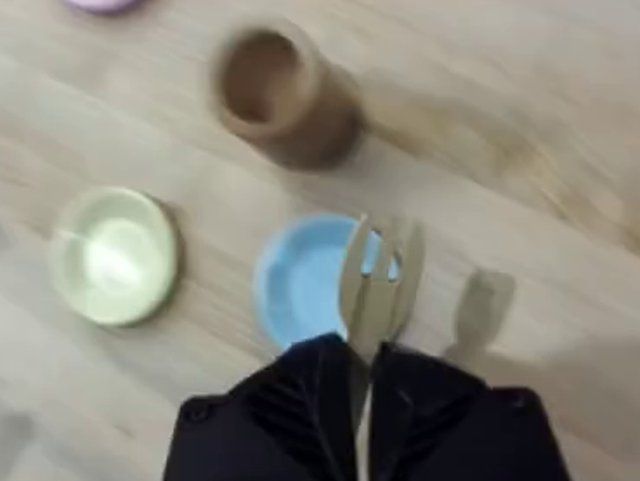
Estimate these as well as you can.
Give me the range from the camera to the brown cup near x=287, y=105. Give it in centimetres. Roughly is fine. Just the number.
32
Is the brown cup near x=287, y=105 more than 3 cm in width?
Yep.
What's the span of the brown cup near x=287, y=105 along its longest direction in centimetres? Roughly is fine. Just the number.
8
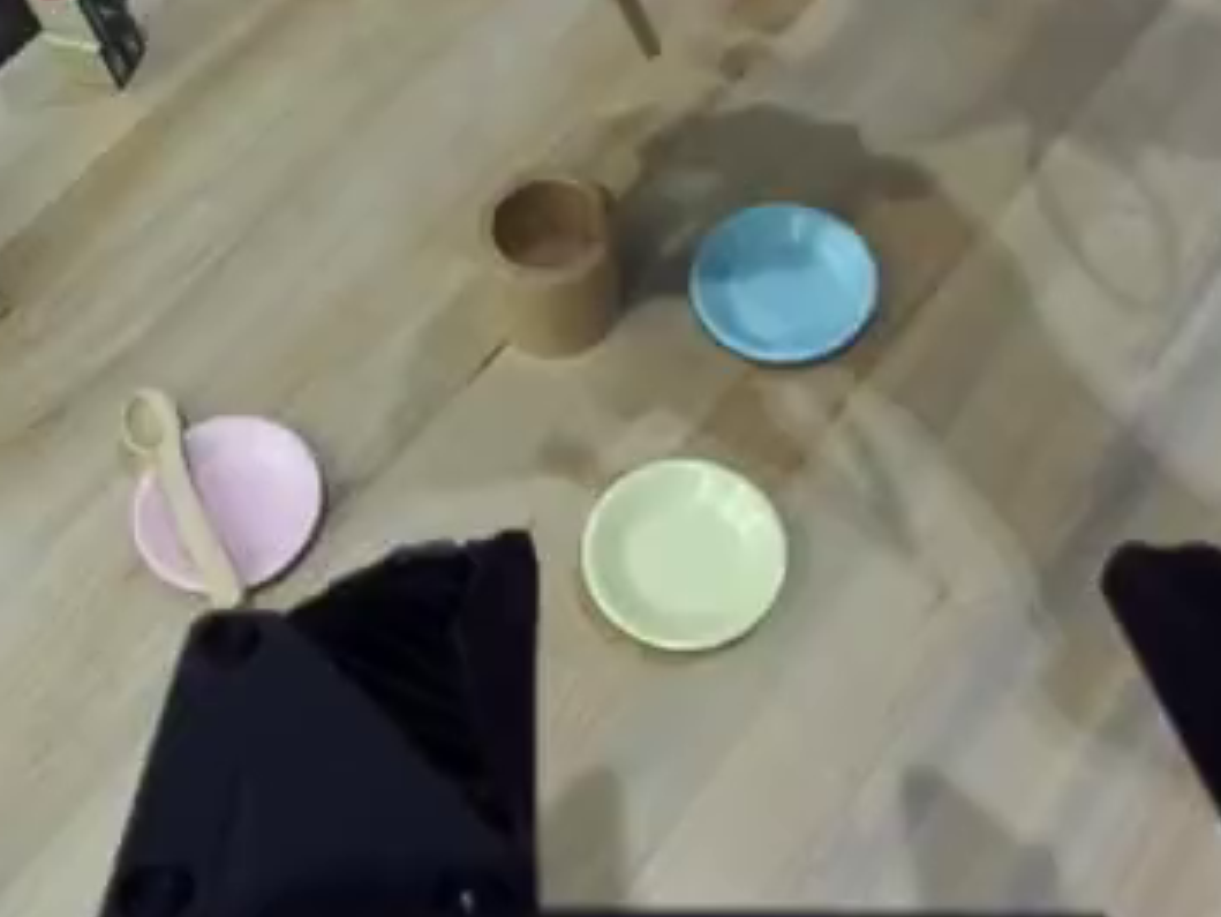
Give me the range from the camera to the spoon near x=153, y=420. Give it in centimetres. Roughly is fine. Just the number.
55
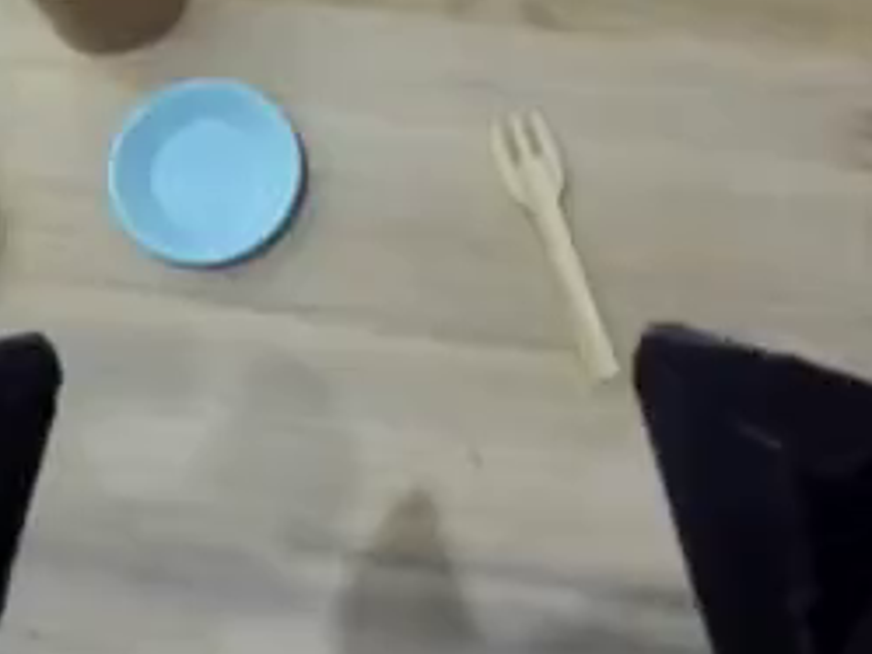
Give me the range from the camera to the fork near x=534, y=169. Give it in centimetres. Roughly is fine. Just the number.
51
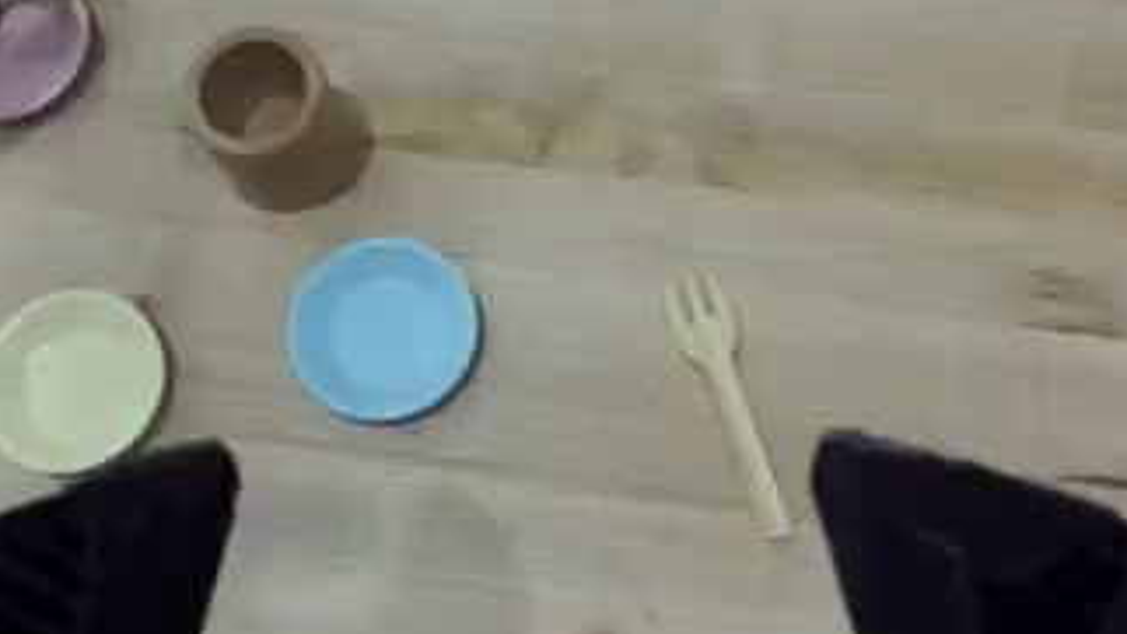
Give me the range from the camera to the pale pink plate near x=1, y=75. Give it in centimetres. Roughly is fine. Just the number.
58
